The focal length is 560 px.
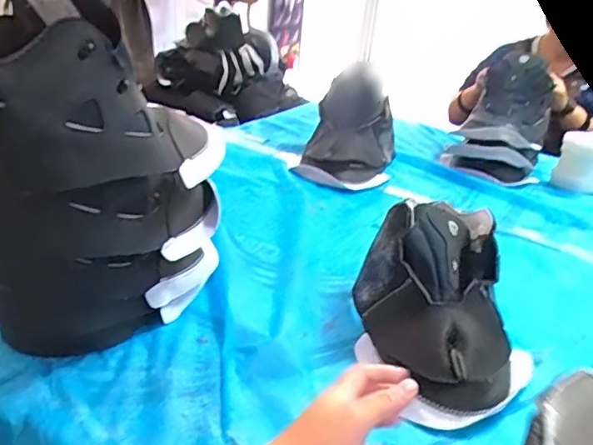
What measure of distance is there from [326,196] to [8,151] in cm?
66.0

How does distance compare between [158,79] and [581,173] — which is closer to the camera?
[581,173]

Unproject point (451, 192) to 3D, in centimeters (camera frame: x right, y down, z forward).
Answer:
(31.1, -6.1, 112.2)

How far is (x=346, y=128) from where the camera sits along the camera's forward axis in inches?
46.27

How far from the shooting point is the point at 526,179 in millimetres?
1215

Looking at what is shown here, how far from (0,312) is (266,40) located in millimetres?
2173

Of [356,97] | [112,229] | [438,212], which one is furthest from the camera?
[356,97]

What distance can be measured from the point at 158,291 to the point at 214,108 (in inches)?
66.59

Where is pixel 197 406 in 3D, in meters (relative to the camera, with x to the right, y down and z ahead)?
(-0.099, 0.185, 0.565)

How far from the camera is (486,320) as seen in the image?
654mm

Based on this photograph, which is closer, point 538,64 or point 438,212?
point 438,212

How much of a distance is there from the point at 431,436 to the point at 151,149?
388 millimetres

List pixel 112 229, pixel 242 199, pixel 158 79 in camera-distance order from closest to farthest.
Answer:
pixel 112 229
pixel 242 199
pixel 158 79

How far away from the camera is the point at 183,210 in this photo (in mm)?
652

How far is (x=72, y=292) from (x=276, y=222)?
1.367 feet

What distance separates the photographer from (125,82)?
50.4 centimetres

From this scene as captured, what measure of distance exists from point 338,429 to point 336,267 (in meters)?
0.44

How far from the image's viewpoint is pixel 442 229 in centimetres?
66.7

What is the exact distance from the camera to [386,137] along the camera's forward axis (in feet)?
3.96

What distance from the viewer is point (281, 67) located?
2.56m

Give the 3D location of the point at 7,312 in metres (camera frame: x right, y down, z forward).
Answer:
(-0.285, 0.089, 0.554)

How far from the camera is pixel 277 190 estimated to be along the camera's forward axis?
1050mm

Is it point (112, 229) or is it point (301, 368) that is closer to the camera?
point (112, 229)
